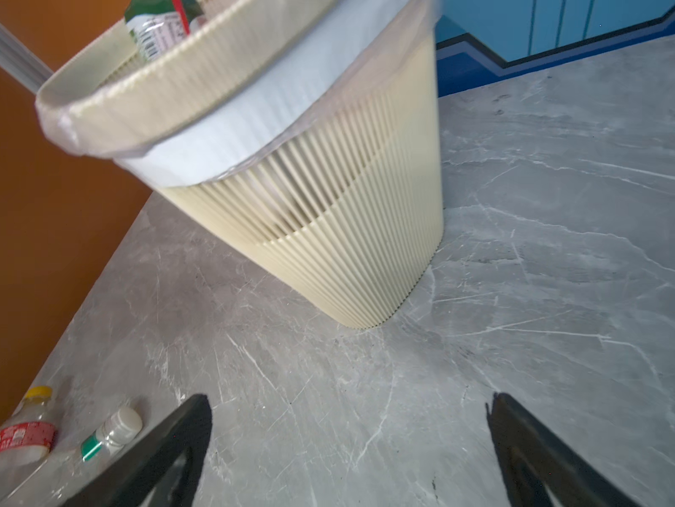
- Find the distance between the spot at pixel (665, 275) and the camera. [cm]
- about 24.9 centimetres
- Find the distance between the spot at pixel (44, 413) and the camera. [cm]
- about 50.2 centimetres
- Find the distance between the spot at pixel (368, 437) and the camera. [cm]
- about 28.6 centimetres
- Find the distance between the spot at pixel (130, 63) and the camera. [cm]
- about 25.9 centimetres
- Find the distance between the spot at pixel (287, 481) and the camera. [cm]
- about 29.8 centimetres
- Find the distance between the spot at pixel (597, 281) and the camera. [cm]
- about 26.9 centimetres
